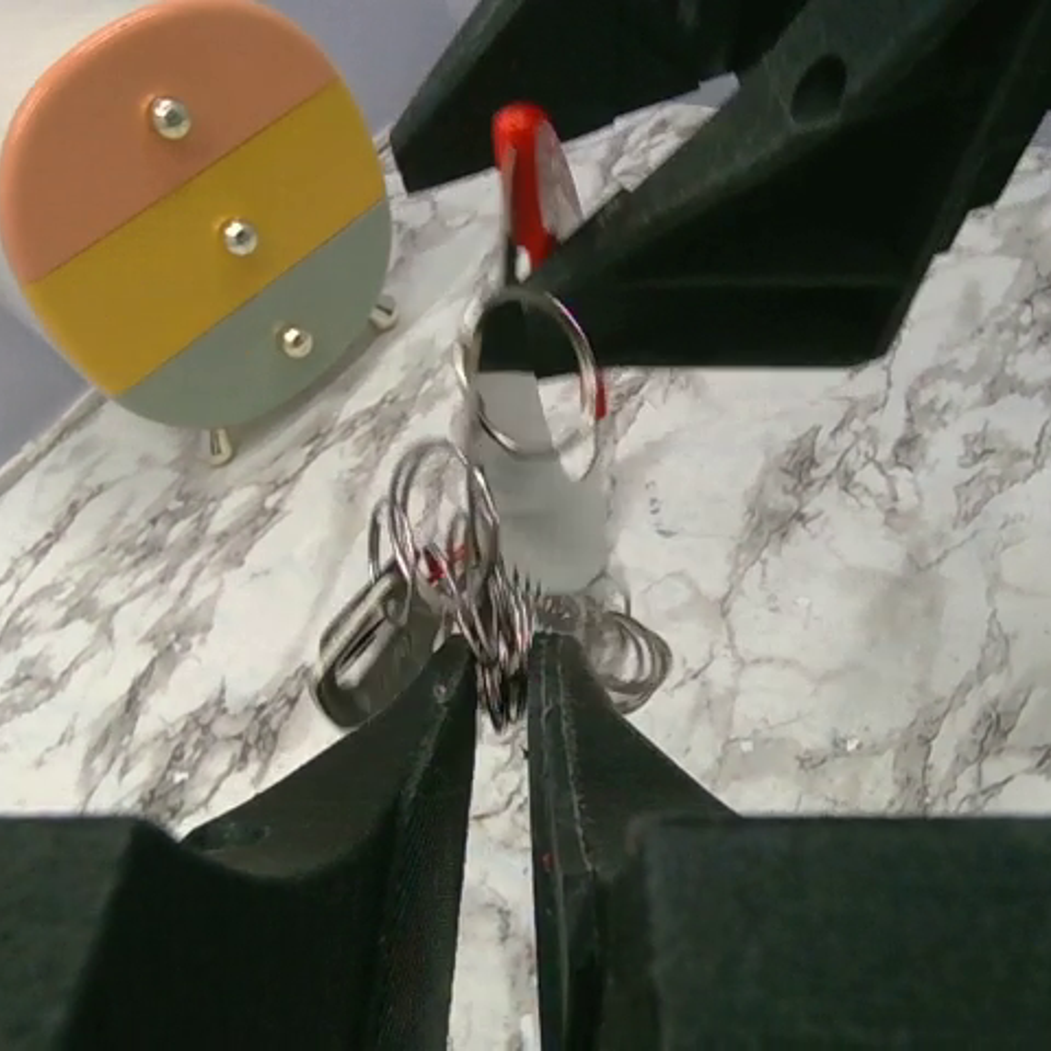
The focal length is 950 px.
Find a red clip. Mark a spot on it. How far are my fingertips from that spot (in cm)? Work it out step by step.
Where the fingertips would meet: pixel (504, 655), depth: about 14.9 cm
Red clip: pixel (526, 147), depth: about 15.8 cm
Ahead = object depth - fingertip depth = 15.8 - 14.9 = 0.9 cm
Right of the fingertips: about 0.3 cm
Down from the fingertips: about -8.4 cm
Total distance = sqrt(ahead^2 + right^2 + down^2) = sqrt(0.9^2 + 0.3^2 + (-8.4)^2) = 8.5 cm
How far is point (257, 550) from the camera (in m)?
0.58
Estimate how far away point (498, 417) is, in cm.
18.1
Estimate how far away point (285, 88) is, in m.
0.54
